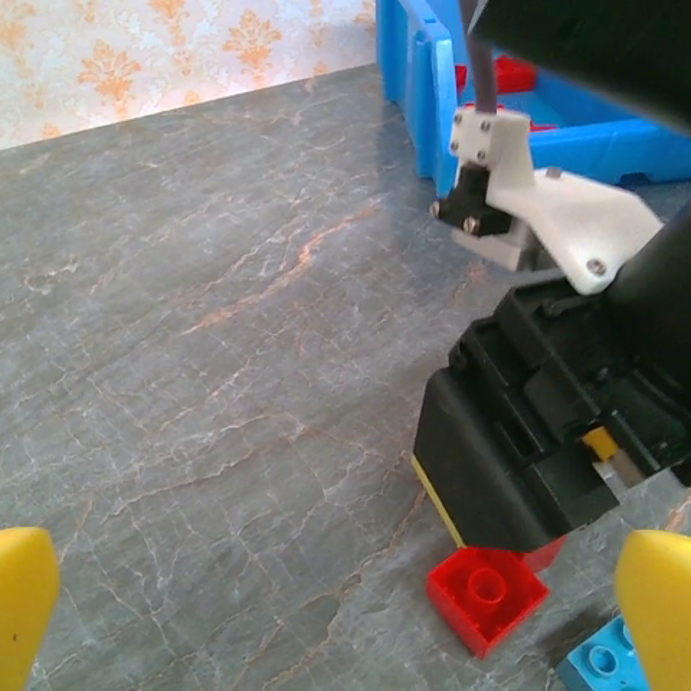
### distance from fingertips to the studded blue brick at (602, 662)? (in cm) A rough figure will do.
Close to 16 centimetres.

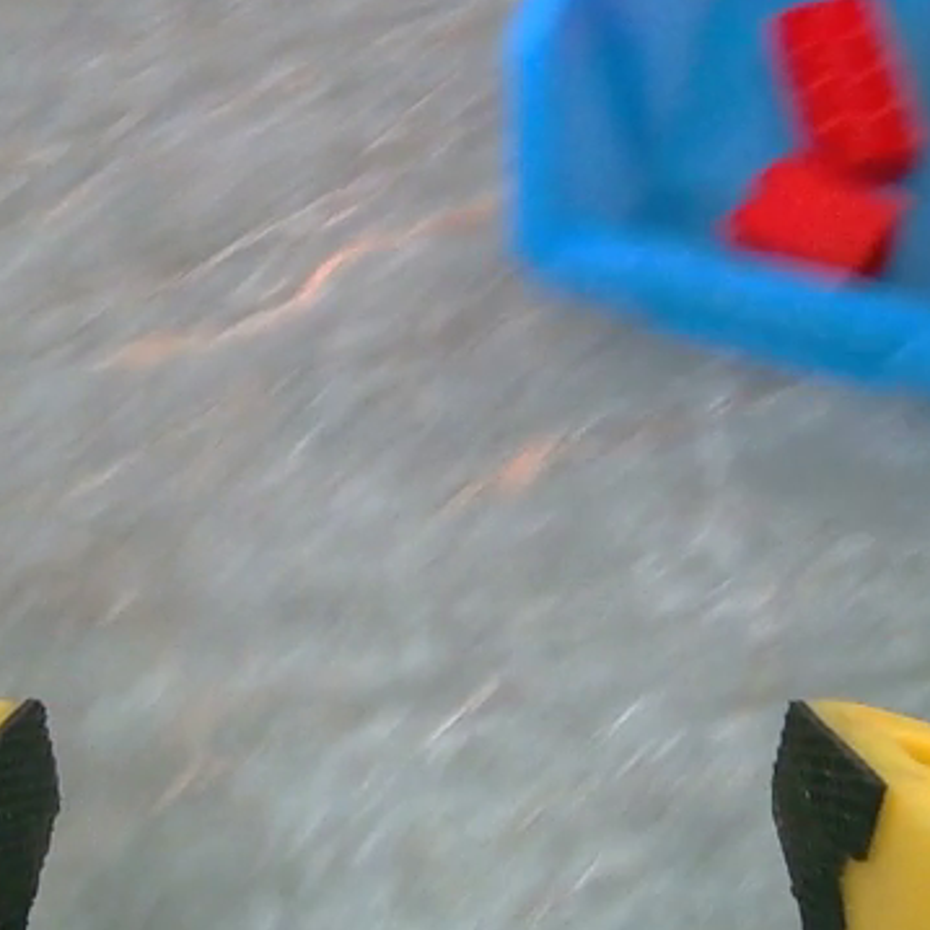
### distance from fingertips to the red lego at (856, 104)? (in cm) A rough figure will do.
Close to 29 centimetres.

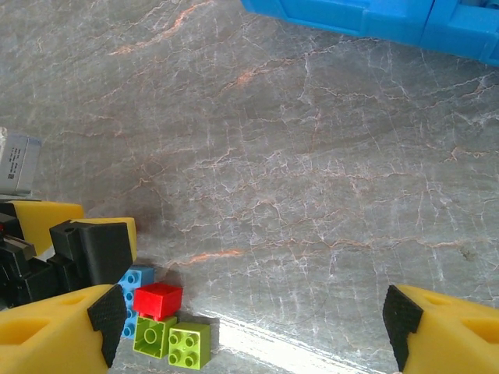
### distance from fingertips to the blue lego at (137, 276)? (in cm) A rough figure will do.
Close to 23 centimetres.

